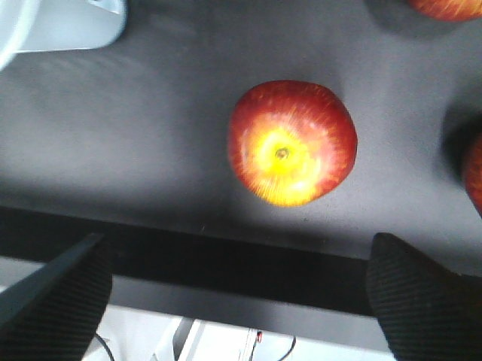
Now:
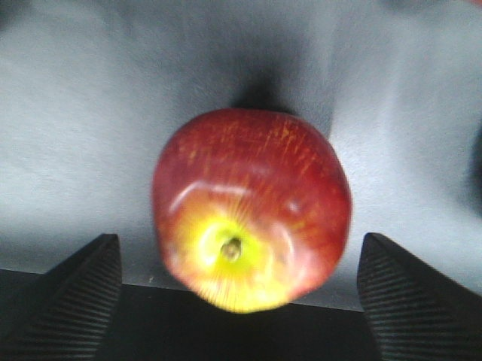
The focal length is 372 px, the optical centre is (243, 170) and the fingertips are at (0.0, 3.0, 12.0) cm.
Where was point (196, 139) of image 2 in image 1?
[262, 89]
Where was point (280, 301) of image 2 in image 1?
[310, 193]
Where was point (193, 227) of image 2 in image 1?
[260, 138]
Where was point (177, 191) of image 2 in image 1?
[250, 116]
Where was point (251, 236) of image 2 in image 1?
[295, 143]
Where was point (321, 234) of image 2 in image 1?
[338, 143]
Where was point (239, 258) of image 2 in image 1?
[287, 159]
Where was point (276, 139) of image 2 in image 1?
[311, 88]
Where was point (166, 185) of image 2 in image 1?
[243, 114]
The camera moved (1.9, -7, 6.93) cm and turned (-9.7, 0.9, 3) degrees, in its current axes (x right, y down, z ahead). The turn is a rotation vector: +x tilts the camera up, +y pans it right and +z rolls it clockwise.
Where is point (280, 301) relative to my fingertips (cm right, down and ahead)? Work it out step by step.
Match in image 1: (310, 193)
Lens distortion: small
Corrected for the turn = (310, 193) rotated by (9.7, -0.9, -3) degrees = (304, 126)
Parallax in y = 126 - 301 = -175 px
Pixels from centre = 126 - 170 = -44 px
Depth = (focal length * move down - pixels from centre * move ahead) / parallax = (372 * (-7) - (-44) * 6.93) / (-175) = (-2604 - (-304.92)) / (-175) = -2299.08 / (-175) = 13.1 cm
Right of the camera = (x - centre x) * depth / focal length = (280 - 243) * 13.1 / 372 = 1.3 cm
Down from the camera = (y - centre y) * depth / focal length = (301 - 170) * 13.1 / 372 = 4.6 cm
From the fingertips = (right, down, depth) - fingertips = (1.3, 4.6, 13.1) - (0.0, 3.0, 12.0) = (1.3, 1.6, 1.1) cm
Would closing now pinch that exact spot? no
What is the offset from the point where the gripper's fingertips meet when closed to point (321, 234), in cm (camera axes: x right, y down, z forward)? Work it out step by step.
Match in image 1: (338, 143)
Lens distortion: small
Corrected for the turn = (338, 143) rotated by (9.7, -0.9, -3) degrees = (331, 74)
Parallax in y = 74 - 234 = -160 px
Pixels from centre = 74 - 170 = -96 px
Depth = (focal length * move down - pixels from centre * move ahead) / parallax = (372 * (-7) - (-96) * 6.93) / (-160) = (-2604 - (-665.28)) / (-160) = -1938.72 / (-160) = 12.1 cm
Right of the camera = (x - centre x) * depth / focal length = (321 - 243) * 12.1 / 372 = 2.5 cm
Down from the camera = (y - centre y) * depth / focal length = (234 - 170) * 12.1 / 372 = 2.1 cm
From the fingertips = (right, down, depth) - fingertips = (2.5, 2.1, 12.1) - (0.0, 3.0, 12.0) = (2.5, -0.9, 0.1) cm
Would closing now pinch that exact spot? maybe
